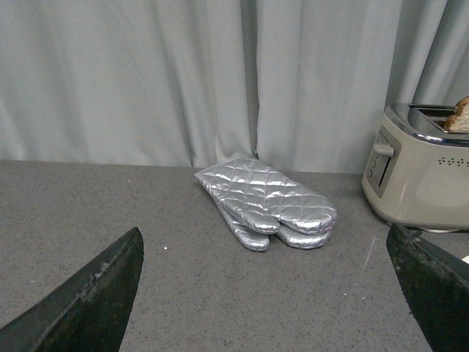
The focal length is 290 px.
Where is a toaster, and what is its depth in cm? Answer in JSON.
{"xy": [415, 176], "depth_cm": 46.4}
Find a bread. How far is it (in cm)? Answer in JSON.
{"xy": [456, 124], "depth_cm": 46.4}
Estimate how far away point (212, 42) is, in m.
0.532
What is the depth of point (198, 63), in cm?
58.5
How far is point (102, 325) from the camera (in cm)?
7.3
